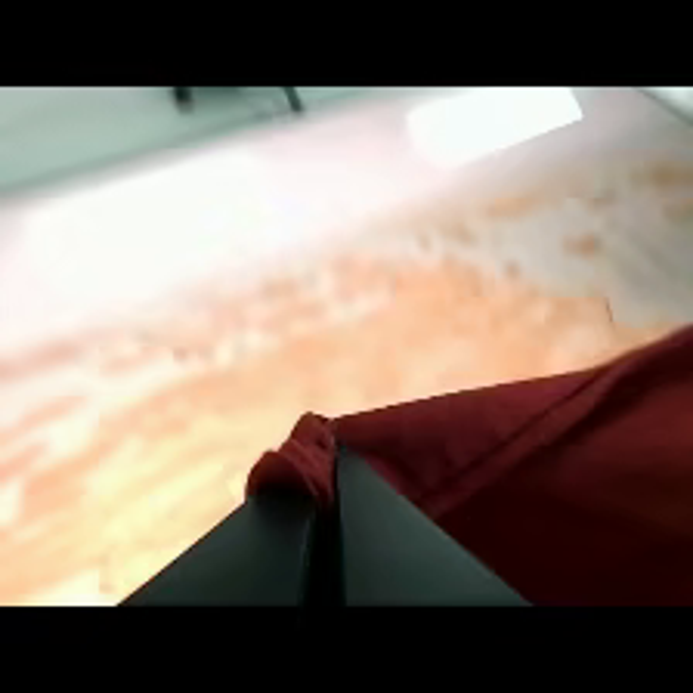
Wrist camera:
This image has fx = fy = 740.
Please verify whether the lens is less than 30 centimetres from the spot at pixel (x=23, y=542). Answer yes or no.

No

